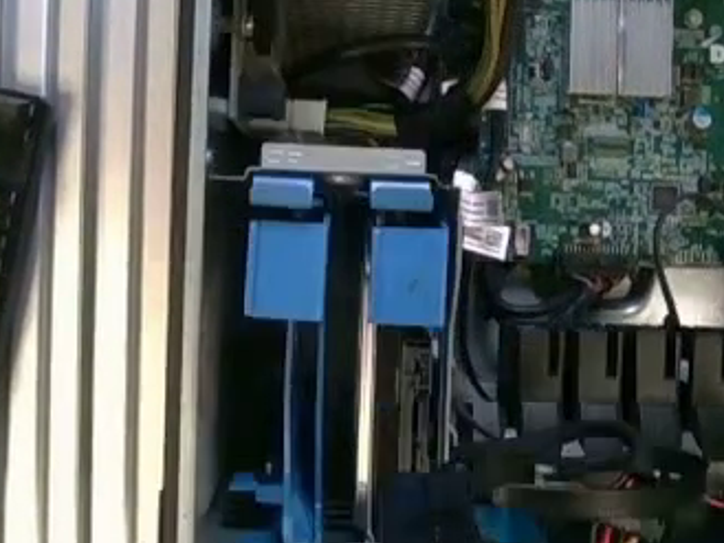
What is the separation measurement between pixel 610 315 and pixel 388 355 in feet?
0.595

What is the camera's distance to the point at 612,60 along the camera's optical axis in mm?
364

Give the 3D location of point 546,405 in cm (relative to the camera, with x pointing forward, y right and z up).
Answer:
(30.3, 6.4, -4.6)

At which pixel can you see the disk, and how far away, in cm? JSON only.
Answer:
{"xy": [403, 357], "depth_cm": 24.4}

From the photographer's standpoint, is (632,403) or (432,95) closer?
(632,403)

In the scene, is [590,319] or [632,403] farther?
[590,319]

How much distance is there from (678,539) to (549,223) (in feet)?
0.455

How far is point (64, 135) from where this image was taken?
390 mm

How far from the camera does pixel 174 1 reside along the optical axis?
1.272ft

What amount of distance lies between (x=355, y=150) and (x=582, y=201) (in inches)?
6.74

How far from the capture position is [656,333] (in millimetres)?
303

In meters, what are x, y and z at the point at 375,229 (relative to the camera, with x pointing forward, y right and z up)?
(0.233, 0.004, 0.011)

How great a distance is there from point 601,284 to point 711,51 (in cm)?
11.4

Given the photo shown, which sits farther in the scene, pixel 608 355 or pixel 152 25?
pixel 152 25

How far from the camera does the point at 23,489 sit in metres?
0.401

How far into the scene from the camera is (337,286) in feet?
0.890

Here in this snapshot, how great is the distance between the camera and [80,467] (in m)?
0.399

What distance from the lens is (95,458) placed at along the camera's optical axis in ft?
1.314
